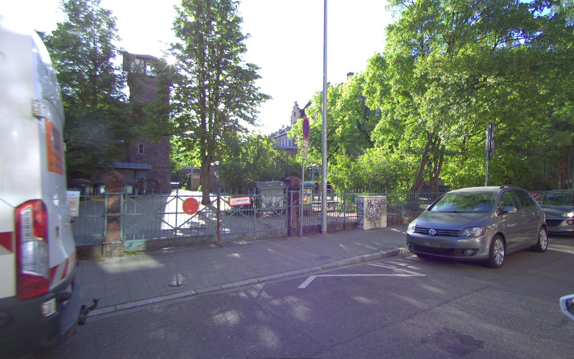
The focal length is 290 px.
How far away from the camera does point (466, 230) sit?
5745mm

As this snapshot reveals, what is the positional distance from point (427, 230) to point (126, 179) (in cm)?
2283

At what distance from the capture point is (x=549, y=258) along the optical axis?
6.26 metres

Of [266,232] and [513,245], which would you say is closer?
[513,245]

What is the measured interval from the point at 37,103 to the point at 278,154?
12.3 meters

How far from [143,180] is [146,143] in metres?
7.70

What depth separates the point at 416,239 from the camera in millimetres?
6095

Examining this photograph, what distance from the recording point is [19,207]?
1.94m

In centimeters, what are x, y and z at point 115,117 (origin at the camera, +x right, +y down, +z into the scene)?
(-1151, -409, 1955)

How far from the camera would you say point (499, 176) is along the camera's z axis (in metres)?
16.0

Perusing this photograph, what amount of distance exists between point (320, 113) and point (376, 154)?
805 cm

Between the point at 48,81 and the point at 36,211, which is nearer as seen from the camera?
the point at 36,211

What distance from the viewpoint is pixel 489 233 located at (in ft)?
18.7

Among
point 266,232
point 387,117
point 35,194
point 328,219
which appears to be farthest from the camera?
point 387,117

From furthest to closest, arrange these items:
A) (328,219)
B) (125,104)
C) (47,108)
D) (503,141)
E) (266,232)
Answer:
(125,104) > (503,141) > (328,219) > (266,232) > (47,108)

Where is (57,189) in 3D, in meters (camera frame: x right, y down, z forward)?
(-2.26, 0.07, 2.87)

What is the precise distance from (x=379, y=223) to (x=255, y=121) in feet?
39.2

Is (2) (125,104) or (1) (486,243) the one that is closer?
(1) (486,243)

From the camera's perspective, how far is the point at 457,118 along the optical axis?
9565 mm

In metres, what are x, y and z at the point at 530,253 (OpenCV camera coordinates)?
(5.44, 1.57, 6.64)

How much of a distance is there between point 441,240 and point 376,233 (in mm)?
3091

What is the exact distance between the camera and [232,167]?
40.5 ft

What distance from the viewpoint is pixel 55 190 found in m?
2.66
